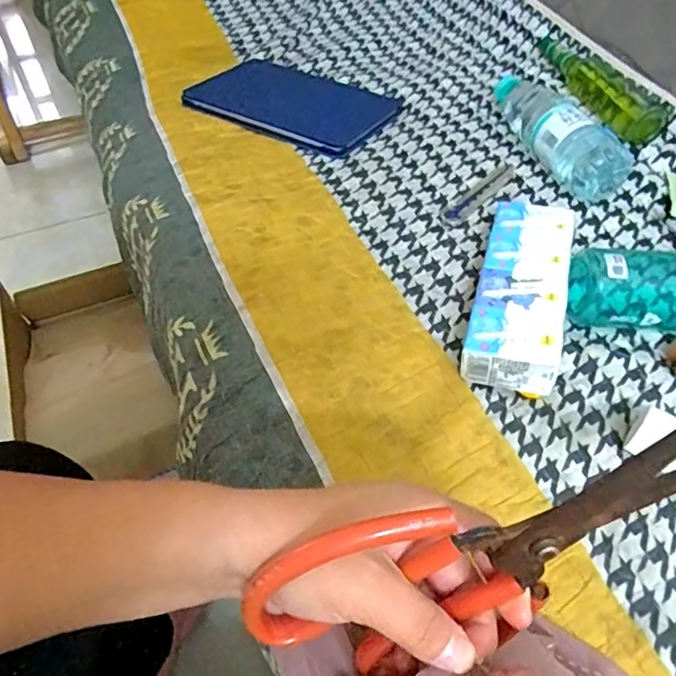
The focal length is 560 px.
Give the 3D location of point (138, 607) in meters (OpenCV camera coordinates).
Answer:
(-0.089, 0.121, 0.252)

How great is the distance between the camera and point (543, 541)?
20.9 cm

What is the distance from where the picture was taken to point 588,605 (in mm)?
368

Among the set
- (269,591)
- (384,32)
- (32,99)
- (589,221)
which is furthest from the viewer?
(32,99)

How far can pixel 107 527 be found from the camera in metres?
0.241

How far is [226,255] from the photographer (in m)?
0.531

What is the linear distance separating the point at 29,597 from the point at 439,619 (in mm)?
177

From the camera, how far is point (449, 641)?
0.215 metres

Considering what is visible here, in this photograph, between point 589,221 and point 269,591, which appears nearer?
point 269,591

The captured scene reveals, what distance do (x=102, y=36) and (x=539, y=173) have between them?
2.395 feet

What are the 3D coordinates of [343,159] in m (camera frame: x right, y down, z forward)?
(0.007, -0.206, 0.650)

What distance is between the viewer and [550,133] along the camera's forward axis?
0.620 metres

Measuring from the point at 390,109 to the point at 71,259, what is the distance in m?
0.724

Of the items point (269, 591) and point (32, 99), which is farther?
point (32, 99)

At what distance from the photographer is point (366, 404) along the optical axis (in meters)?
0.442

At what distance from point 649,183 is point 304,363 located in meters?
0.447

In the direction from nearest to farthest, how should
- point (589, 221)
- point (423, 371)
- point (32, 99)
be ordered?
point (423, 371)
point (589, 221)
point (32, 99)

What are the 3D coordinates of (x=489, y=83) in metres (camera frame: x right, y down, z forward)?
(0.214, -0.359, 0.793)

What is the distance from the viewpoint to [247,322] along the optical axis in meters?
0.482

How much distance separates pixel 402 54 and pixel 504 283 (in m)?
0.556

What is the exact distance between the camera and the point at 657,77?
0.708 metres

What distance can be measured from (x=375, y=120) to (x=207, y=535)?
0.619 meters
